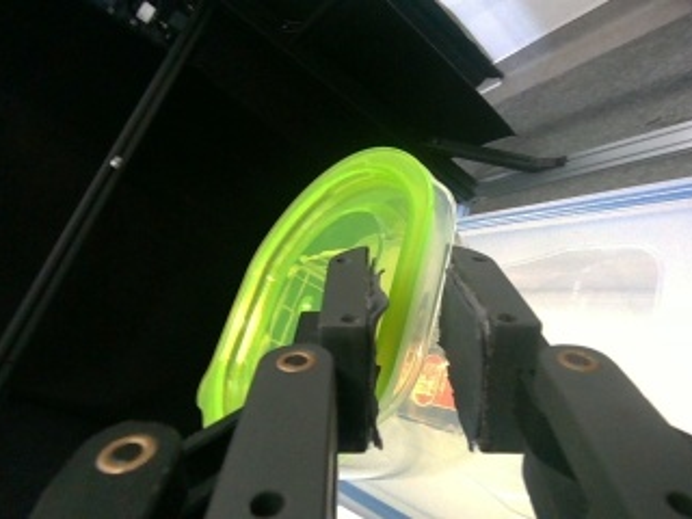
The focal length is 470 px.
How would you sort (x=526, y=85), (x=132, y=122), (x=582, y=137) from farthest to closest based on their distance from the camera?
(x=526, y=85) > (x=582, y=137) > (x=132, y=122)

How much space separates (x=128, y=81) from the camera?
111.3cm

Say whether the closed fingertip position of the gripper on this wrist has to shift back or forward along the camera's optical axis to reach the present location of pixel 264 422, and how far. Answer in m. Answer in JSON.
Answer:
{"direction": "back", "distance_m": 0.052}

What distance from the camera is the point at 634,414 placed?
5.7 centimetres

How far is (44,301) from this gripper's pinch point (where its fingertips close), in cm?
105.6

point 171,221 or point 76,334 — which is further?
point 171,221

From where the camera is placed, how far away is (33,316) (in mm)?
952

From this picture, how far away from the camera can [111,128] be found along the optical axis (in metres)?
1.088

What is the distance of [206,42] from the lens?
1212 millimetres

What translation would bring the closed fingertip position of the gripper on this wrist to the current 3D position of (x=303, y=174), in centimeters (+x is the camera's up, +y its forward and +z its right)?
(26.3, 130.9, -13.9)

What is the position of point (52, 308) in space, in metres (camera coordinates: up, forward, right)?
(-0.103, 1.018, -0.619)

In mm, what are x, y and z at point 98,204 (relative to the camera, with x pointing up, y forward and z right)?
(122, 1062, -547)

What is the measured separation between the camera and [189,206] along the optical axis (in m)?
1.215

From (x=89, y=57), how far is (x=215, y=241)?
497mm

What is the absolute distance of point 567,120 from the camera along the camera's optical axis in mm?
1477

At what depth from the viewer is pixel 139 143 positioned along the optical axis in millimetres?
1117

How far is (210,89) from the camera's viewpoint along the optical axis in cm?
124.1

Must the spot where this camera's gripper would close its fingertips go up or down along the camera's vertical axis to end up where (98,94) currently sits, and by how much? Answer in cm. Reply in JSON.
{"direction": "up", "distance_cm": 37.6}

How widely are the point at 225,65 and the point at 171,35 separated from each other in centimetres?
14.8

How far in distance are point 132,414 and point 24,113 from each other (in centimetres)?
69.6

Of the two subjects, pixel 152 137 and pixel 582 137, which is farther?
pixel 582 137

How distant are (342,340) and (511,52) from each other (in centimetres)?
193.9

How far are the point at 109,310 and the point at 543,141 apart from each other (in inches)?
53.91

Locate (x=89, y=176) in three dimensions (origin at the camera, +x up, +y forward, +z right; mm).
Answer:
(184, 1059, -565)

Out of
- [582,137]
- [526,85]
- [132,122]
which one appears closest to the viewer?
[132,122]

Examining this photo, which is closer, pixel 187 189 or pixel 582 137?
pixel 187 189

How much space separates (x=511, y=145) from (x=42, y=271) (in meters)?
1.436
